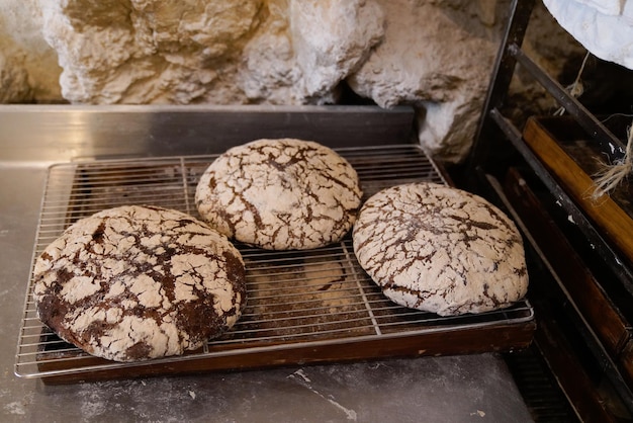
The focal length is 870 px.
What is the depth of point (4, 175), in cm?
129.1
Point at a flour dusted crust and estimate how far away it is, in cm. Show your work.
Location: (139, 284)
Endpoints: (33, 286), (244, 282)
Span in pixels = √((244 − 33)² + (286 − 282)²) = 211 px
Real span ≈ 25.0 cm
Depth = focal length × real span / span in pixels = 870 × 25.0 / 211 = 103.1 cm
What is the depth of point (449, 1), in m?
1.302
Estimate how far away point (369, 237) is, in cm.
113.7
